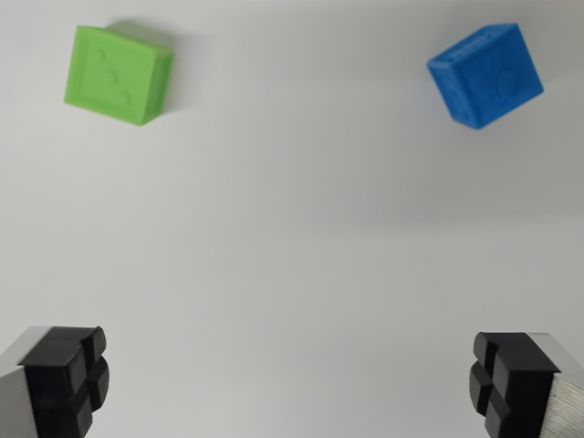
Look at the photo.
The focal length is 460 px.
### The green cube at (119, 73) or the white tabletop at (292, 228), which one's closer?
green cube

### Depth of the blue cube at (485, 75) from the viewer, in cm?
33.5

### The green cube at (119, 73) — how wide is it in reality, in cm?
7.0

